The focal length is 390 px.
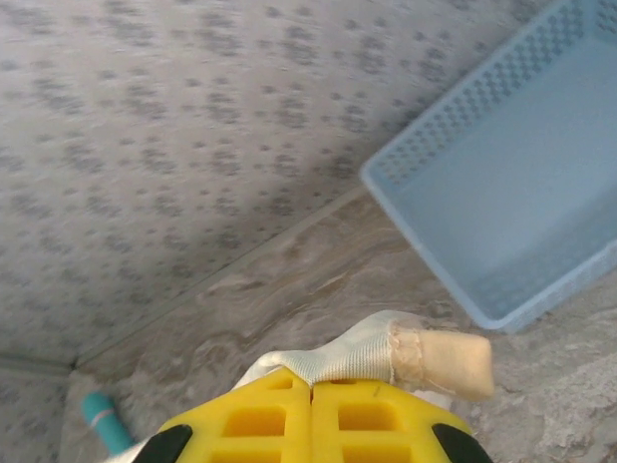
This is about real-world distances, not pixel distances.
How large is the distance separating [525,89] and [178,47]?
42.0 centimetres

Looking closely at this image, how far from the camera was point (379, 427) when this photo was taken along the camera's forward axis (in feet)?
0.236

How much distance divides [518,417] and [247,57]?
1.504ft

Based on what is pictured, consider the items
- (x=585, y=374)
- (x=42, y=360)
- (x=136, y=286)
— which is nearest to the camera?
(x=585, y=374)

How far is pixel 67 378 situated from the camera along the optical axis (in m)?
0.860

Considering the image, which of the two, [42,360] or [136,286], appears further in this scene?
[42,360]

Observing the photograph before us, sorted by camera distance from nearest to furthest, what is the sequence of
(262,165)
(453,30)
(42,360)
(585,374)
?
(585,374) → (453,30) → (262,165) → (42,360)

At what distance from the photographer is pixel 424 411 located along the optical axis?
2.63 inches

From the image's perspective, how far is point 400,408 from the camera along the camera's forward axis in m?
0.068

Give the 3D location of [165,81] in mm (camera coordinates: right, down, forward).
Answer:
(-156, -164, 424)

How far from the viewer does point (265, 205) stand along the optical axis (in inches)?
24.22

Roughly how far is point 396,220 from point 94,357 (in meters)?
0.721

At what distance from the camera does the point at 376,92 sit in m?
0.495

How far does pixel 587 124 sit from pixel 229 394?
1.687 ft

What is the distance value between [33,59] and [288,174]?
0.321 meters

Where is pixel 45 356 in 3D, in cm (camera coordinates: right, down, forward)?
(-57.5, 27.4, 83.8)

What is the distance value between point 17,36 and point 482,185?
0.515m

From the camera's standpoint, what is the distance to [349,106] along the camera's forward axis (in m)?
0.503

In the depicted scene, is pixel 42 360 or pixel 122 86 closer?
pixel 122 86

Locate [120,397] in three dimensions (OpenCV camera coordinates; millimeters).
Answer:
(-348, 307, 710)

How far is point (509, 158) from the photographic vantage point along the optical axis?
472 mm

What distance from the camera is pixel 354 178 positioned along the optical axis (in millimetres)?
608

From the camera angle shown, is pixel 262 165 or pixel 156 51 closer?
pixel 156 51
